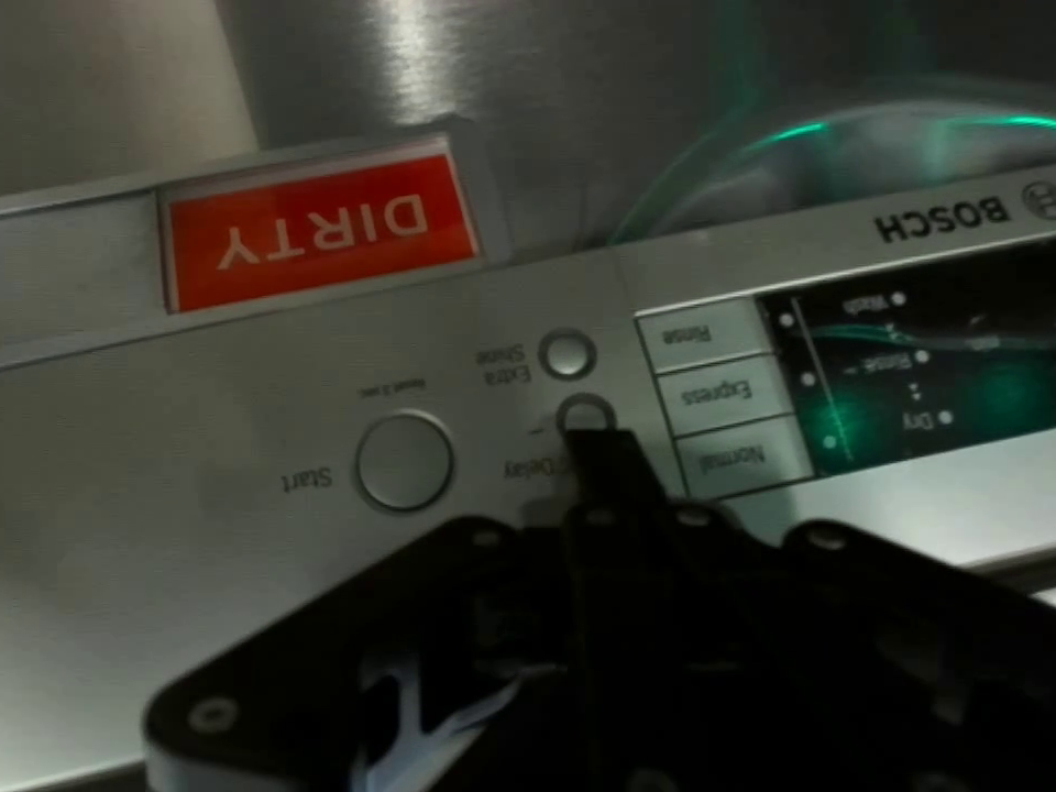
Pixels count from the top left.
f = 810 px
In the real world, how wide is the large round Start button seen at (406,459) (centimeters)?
2.2 cm

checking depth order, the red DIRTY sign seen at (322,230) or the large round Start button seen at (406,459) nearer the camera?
the large round Start button

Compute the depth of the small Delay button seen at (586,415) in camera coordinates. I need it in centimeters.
18.0 cm

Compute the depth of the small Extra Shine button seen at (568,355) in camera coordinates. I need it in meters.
0.185 m

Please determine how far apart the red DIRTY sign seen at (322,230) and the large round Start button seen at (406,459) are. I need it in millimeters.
68 mm

